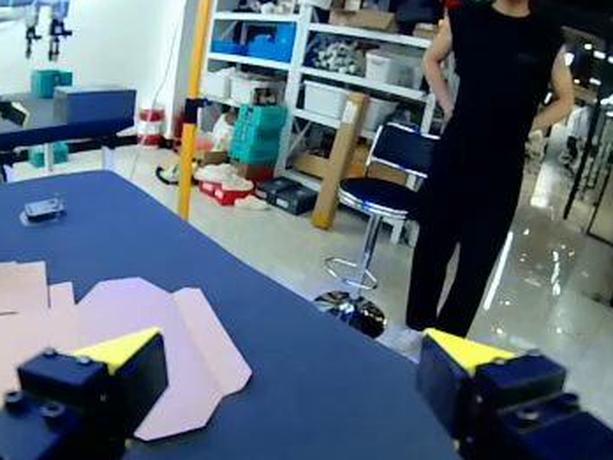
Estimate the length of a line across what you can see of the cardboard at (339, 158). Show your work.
Real size: about 96.2 cm
Edges: (319, 225), (360, 92)
Apparent size = sqrt((360 - 319)^2 + (225 - 92)^2) = 139 px
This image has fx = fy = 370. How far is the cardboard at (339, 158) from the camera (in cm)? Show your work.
Distance from the camera = focal length * real size / apparent size = 370 * 96.2 / 139 = 256.1 cm
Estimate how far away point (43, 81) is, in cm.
182.3
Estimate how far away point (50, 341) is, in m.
0.349
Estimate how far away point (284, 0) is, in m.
3.004
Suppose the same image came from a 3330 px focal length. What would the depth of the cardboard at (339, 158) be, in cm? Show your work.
Distance from the camera = focal length * real size / apparent size = 3330 * 96.2 / 139 = 2304.6 cm
